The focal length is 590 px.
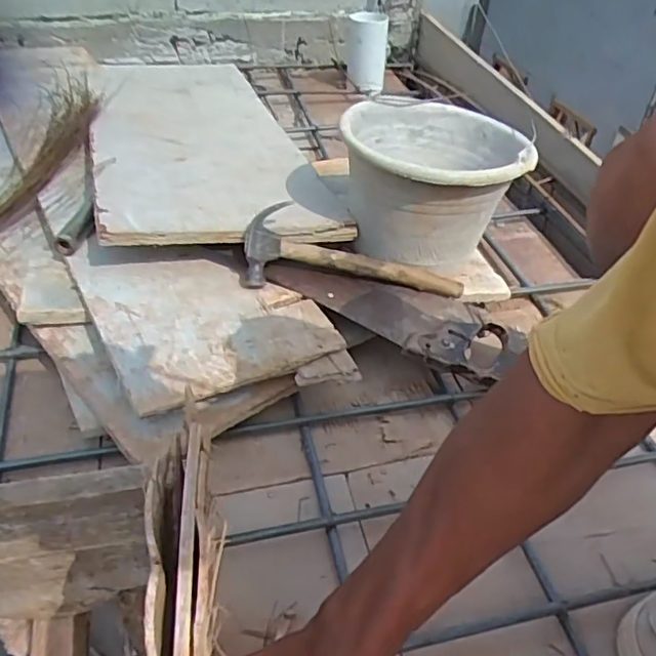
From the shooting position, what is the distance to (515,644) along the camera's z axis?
1.652 feet

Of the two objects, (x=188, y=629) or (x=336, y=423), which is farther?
(x=336, y=423)

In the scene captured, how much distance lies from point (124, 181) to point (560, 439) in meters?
0.629

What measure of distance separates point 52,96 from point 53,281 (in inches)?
18.04

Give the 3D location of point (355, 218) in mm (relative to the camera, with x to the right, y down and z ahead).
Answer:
(33, -135, 730)

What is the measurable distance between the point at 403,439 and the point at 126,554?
0.296 meters

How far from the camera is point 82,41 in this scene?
1419mm

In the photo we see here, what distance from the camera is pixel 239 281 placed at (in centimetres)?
68.8

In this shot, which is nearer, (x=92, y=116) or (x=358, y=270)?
(x=358, y=270)

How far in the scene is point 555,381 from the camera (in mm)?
287

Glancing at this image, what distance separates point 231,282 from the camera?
2.262 feet

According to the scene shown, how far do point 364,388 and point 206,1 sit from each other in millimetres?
1245

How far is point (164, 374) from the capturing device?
558 mm

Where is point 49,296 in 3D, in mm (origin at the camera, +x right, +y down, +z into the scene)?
(-304, -34, 647)

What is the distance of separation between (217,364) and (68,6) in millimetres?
1258

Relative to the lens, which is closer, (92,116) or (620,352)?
(620,352)

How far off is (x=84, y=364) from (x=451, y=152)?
563mm

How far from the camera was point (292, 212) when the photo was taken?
721mm

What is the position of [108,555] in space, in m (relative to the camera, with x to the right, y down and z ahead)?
(-0.189, 0.195, 0.510)

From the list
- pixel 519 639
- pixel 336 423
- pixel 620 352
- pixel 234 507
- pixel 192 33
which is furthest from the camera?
pixel 192 33

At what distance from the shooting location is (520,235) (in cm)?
100.4

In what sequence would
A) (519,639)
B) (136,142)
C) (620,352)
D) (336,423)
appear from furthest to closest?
1. (136,142)
2. (336,423)
3. (519,639)
4. (620,352)

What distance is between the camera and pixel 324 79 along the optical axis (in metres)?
1.524
